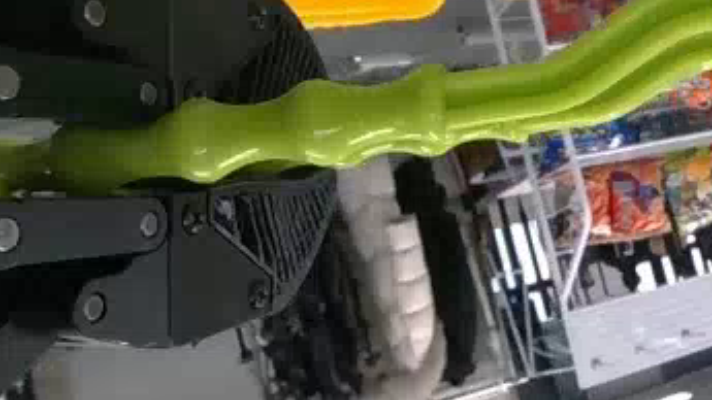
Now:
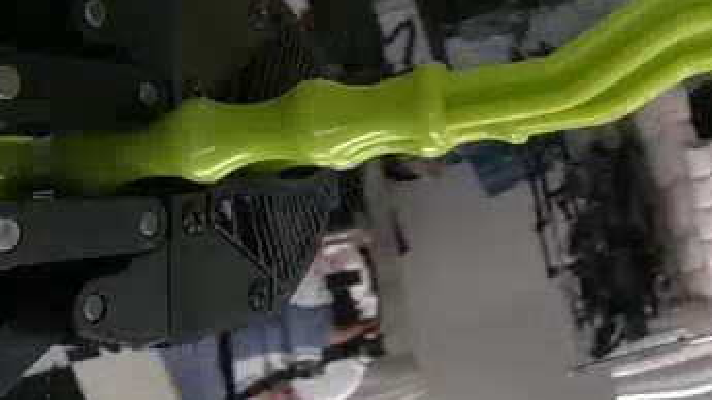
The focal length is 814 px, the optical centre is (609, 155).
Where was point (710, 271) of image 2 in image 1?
[413, 343]
